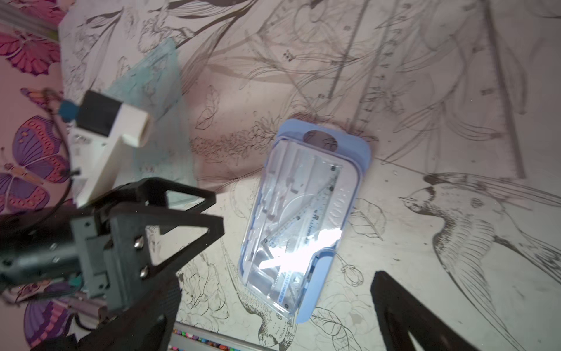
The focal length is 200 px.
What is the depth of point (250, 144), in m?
0.26
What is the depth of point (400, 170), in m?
0.19
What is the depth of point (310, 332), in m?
0.23
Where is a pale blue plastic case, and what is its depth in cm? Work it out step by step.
Position in the image: (310, 178)
Edge pixels: (264, 302), (330, 129)
Span in pixels = sqrt((330 - 264)**2 + (302 - 129)**2) = 185 px
Physical span ~ 20.2 cm
Depth = focal length * physical span / span in pixels = 200 * 20.2 / 185 = 21.8 cm
